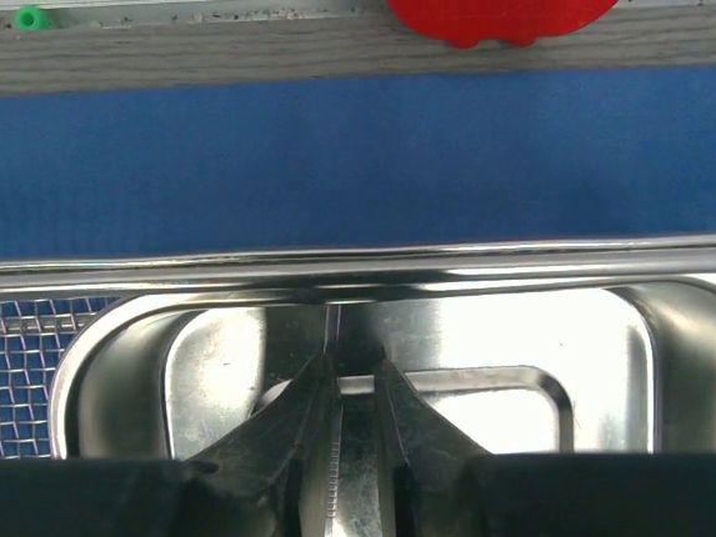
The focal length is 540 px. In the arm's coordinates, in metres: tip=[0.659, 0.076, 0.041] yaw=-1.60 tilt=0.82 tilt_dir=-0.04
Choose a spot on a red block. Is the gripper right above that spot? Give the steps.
Red block: at (480, 25)
Spot straight below the gripper: (351, 368)
Gap right in the picture ≈ 0.034 m
Gap up in the picture ≈ 0.092 m
Picture right, in the arm's axes = (cos(yaw), sin(yaw)) = (cos(-1.60), sin(-1.60)) = (-0.029, -1.000)
Picture up, in the arm's axes = (-sin(yaw), cos(yaw)) = (1.000, -0.029)
Move = gap right · picture right + gap up · picture up = 0.034 · (-0.029, -1.000) + 0.092 · (1.000, -0.029) = (0.091, -0.037) m
Goal = tip + move = (0.659, 0.076) + (0.091, -0.037) = (0.750, 0.039) m
Length of the move = √(0.091² + (-0.037)²) = 0.098 m
Lined up (within 0.02 m)? 0.098 ≥ 0.02, so no
